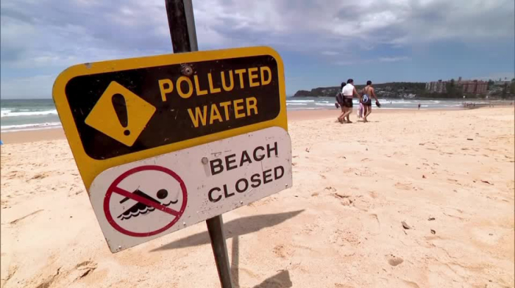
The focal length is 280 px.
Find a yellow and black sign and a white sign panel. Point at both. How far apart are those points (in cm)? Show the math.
Yellow and black sign: pixel (165, 104), depth ≈ 71.2 cm
White sign panel: pixel (188, 186), depth ≈ 78.9 cm
Difference in the image plane ≈ 22.1 cm
Depth difference = 78.9 - 71.2 = 7.7 cm
Distance = √(difference in the image plane² + depth difference²) = √(22.1² + 7.7²) = 23.4 cm
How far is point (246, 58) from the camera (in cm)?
79.9
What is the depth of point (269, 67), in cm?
84.6
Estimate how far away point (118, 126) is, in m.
0.68
